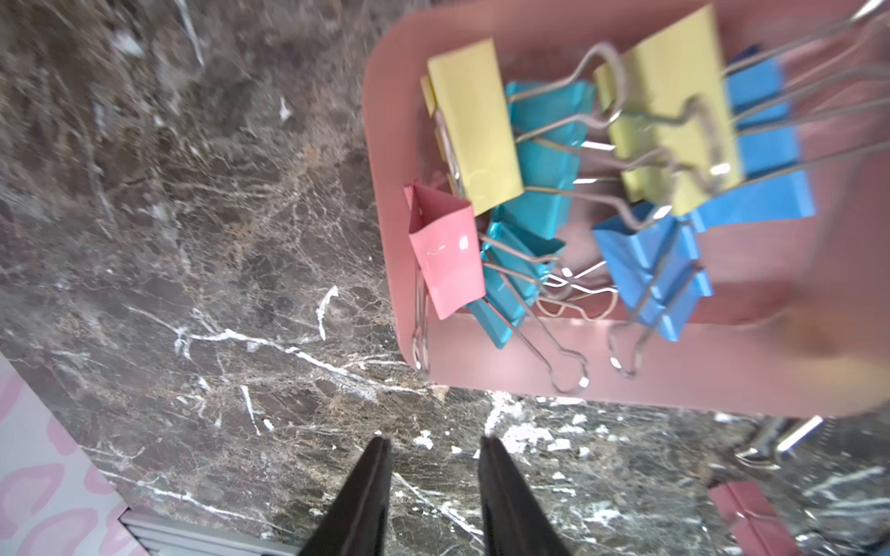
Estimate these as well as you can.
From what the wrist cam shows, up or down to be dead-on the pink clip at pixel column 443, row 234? Up.
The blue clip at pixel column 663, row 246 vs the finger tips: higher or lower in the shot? Higher.
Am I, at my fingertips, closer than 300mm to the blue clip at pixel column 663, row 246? Yes.
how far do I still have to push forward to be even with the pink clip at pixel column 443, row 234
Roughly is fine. 52mm.
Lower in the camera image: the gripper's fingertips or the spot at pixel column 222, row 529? The spot at pixel column 222, row 529.
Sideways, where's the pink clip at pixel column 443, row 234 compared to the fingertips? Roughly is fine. Right: 3mm.
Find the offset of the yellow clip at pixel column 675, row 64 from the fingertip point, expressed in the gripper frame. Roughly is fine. Right: 69mm / up: 99mm / forward: 43mm.
